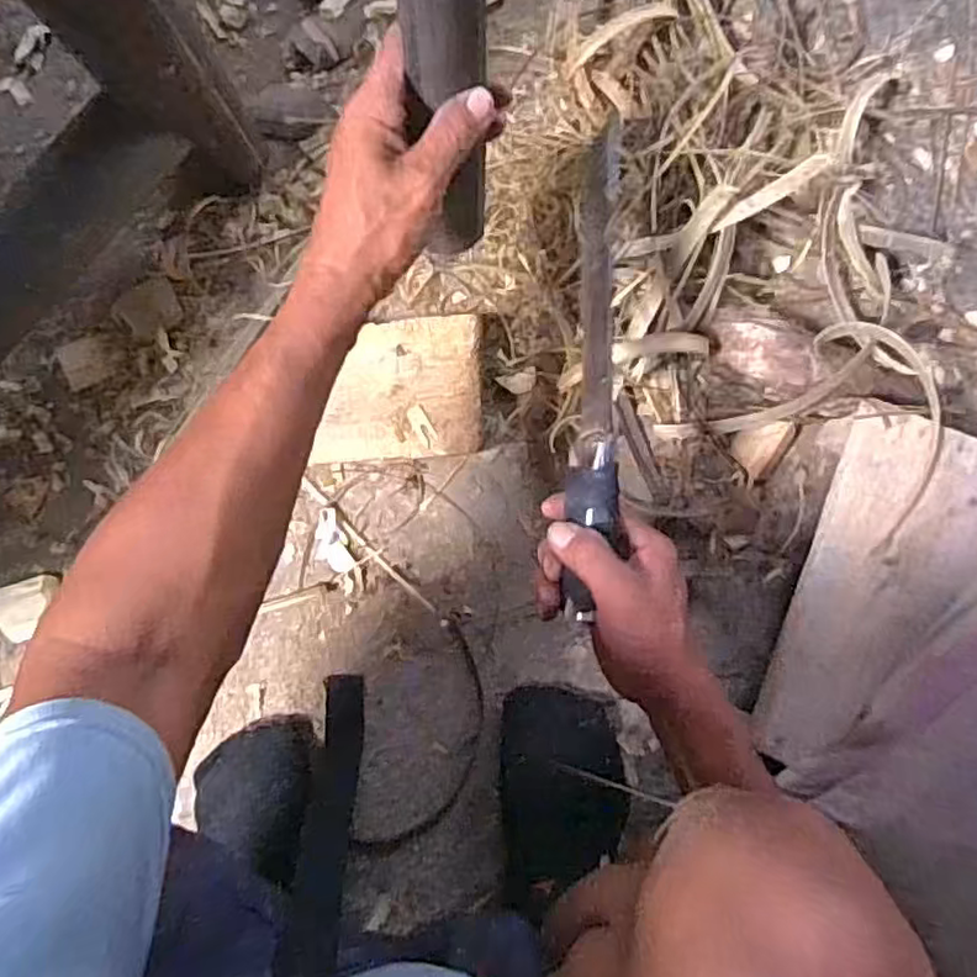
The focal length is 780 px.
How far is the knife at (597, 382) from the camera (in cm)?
50.3
